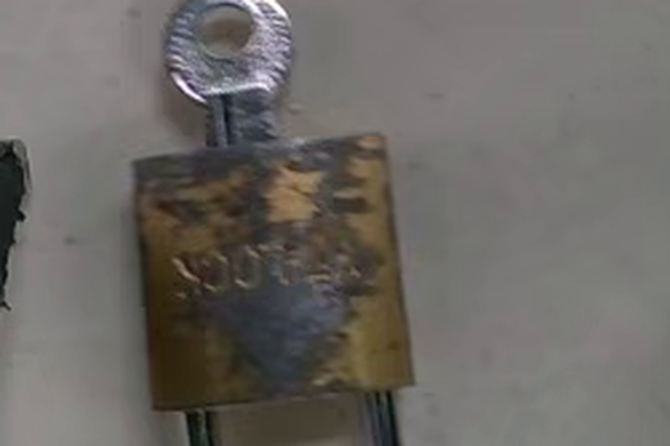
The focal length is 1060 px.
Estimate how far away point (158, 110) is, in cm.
10.4
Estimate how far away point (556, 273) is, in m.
0.099
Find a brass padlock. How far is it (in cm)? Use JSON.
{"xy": [270, 239], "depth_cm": 9.3}
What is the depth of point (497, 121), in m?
0.103
